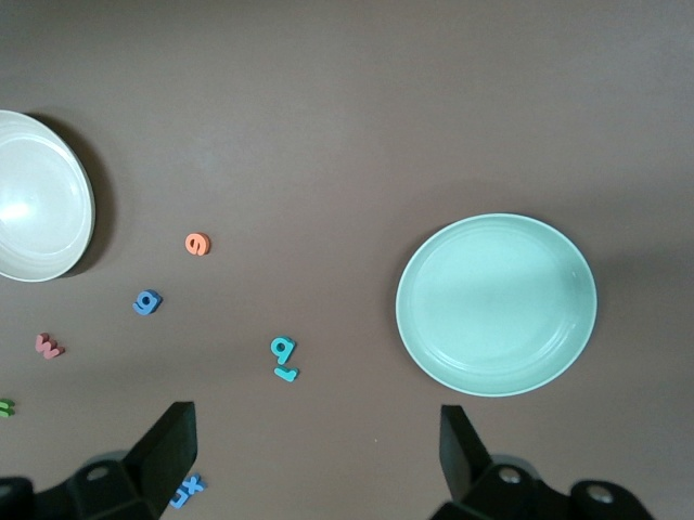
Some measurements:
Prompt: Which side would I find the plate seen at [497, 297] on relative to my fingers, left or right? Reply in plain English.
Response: To reach the plate seen at [497, 297], the hand has to go right.

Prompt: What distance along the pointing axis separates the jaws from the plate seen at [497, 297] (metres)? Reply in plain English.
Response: Looking down the gripper's axis, the fingertips are behind the plate seen at [497, 297] by 0.281 m.

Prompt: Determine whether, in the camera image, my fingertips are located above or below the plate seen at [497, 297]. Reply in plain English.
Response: The fingertips appear below the plate seen at [497, 297] in the camera image.

